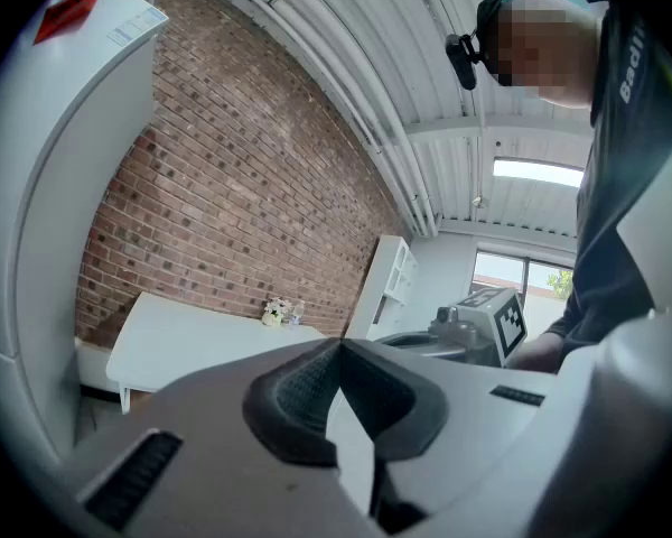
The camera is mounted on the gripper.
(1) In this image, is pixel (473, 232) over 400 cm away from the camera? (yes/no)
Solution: no
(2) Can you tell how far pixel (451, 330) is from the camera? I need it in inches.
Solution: I'd estimate 6.4 in.
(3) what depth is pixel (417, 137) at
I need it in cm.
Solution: It's 133.6 cm away.
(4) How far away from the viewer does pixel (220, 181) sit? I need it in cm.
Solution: Its depth is about 74.1 cm.
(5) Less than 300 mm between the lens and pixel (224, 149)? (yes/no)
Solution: no
